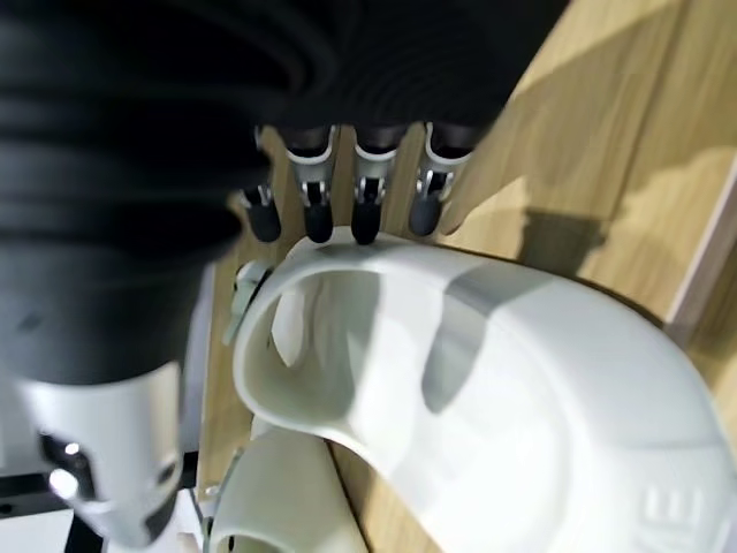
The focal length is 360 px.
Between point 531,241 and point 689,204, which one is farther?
point 531,241

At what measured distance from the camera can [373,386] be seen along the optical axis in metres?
0.175

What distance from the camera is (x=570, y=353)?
0.313 feet

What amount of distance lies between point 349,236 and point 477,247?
52 mm

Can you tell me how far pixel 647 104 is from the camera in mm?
96

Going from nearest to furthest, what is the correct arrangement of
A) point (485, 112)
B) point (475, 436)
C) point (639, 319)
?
point (485, 112), point (639, 319), point (475, 436)

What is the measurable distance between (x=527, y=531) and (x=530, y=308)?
7.4 centimetres

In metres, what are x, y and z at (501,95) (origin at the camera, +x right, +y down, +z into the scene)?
(0.029, -0.038, 0.069)

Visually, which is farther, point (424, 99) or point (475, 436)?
point (475, 436)

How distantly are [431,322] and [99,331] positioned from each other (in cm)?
11.2

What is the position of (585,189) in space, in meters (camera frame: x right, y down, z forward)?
(0.072, -0.032, 0.112)

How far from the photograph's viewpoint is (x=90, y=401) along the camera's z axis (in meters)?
0.062

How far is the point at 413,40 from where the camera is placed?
0.177 feet

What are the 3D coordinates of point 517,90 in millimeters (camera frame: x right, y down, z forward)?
(56, -68, 123)

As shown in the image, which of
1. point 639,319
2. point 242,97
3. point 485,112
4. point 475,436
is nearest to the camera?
point 242,97

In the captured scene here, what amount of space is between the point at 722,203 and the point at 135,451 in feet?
0.472

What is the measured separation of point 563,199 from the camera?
0.118 metres

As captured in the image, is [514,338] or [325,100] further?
[514,338]

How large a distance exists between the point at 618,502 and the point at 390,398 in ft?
0.312

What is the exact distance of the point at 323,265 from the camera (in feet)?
0.444

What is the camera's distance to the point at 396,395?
16.7 centimetres

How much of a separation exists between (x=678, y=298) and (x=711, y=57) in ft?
0.194

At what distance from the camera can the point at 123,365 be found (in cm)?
6.1
